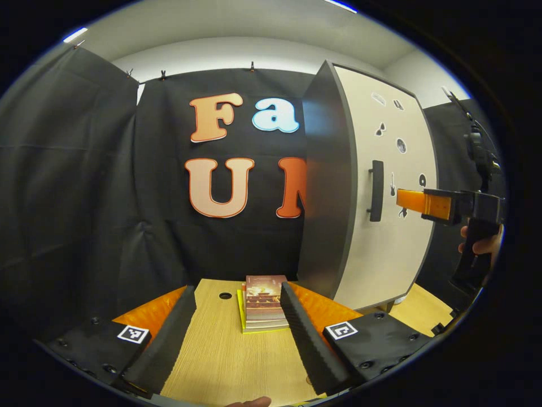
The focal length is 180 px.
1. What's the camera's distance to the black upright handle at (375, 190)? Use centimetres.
33.0 cm
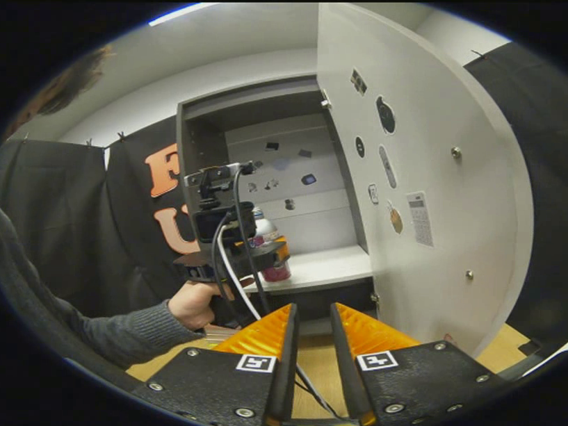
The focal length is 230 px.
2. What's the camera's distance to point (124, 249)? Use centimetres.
111.8 cm
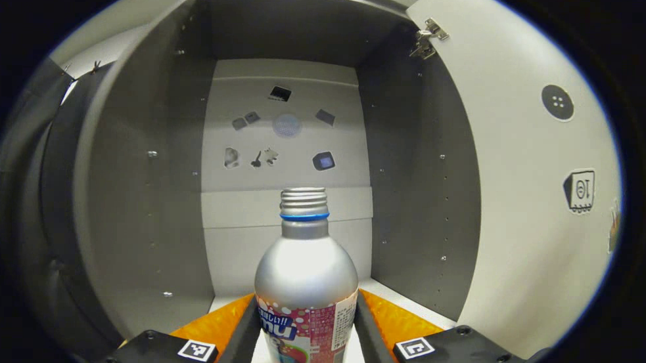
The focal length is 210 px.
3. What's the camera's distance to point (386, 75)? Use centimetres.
37.2 cm
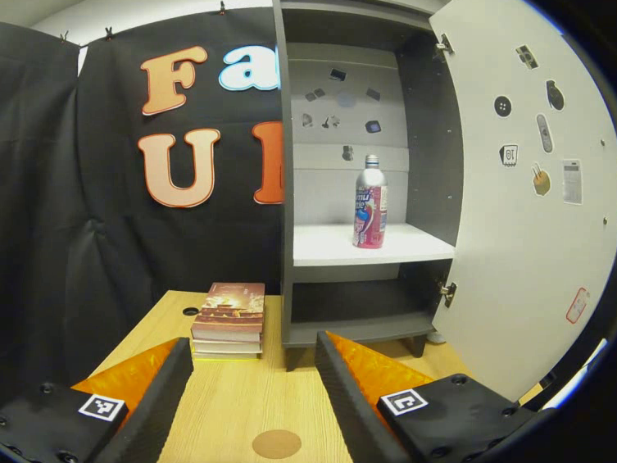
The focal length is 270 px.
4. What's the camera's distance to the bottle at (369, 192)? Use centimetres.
46.0 cm
